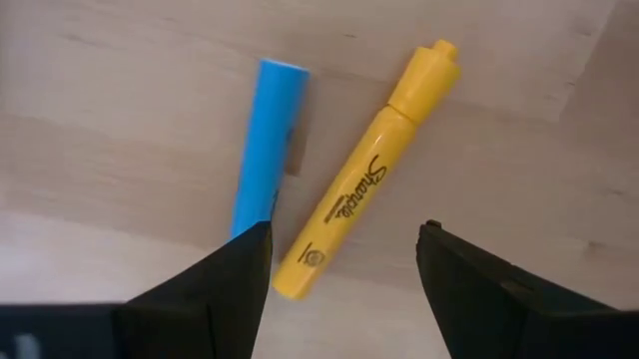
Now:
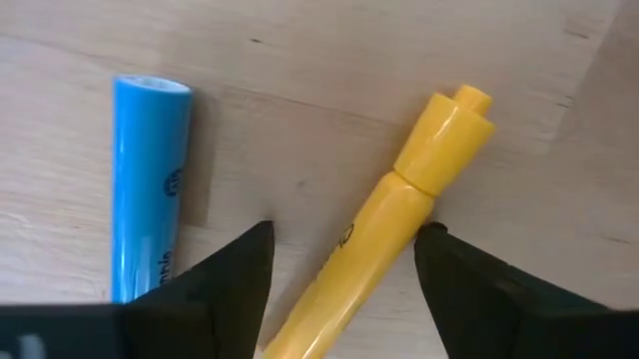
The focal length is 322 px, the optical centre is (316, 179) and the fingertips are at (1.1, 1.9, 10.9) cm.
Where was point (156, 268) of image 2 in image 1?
[269, 202]
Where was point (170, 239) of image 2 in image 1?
[279, 181]
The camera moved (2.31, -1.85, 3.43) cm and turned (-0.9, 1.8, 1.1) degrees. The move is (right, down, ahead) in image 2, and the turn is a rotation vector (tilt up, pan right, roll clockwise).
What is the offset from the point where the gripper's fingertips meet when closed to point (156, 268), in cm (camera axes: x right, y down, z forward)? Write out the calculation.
In image 1: (269, 202)
Lens distortion: small
With the camera's turn undone = (269, 202) rotated by (0.9, -1.8, -1.1) degrees = (259, 198)
Disparity in x = 259 - 156 = 103 px
Pixels from centre = 259 - 316 = -57 px
Depth = (focal length * move right - pixels from centre * move ahead) / disparity = (322 * 2.31 - (-57) * 3.43) / 103 = (743.82 - (-195.51)) / 103 = 939.33 / 103 = 9.1 cm
Right of the camera = (x - centre x) * depth / focal length = (156 - 316) * 9.1 / 322 = -4.5 cm
Down from the camera = (y - centre y) * depth / focal length = (268 - 179) * 9.1 / 322 = 2.5 cm
From the fingertips = (right, down, depth) - fingertips = (-4.5, 2.5, 9.1) - (1.1, 1.9, 10.9) = (-5.6, 0.6, -1.8) cm
If I closed now, would that point be between the fingertips? no
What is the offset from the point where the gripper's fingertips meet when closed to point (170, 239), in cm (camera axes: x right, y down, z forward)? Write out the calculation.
In image 1: (279, 181)
Lens distortion: small
With the camera's turn undone = (279, 181) rotated by (0.9, -1.8, -1.1) degrees = (269, 177)
Disparity in x = 269 - 170 = 99 px
Pixels from centre = 269 - 316 = -47 px
Depth = (focal length * move right - pixels from centre * move ahead) / disparity = (322 * 2.31 - (-47) * 3.43) / 99 = (743.82 - (-161.21)) / 99 = 905.03 / 99 = 9.1 cm
Right of the camera = (x - centre x) * depth / focal length = (170 - 316) * 9.1 / 322 = -4.1 cm
Down from the camera = (y - centre y) * depth / focal length = (239 - 179) * 9.1 / 322 = 1.7 cm
From the fingertips = (right, down, depth) - fingertips = (-4.1, 1.7, 9.1) - (1.1, 1.9, 10.9) = (-5.2, -0.2, -1.8) cm
If I closed now, would that point be between the fingertips? no
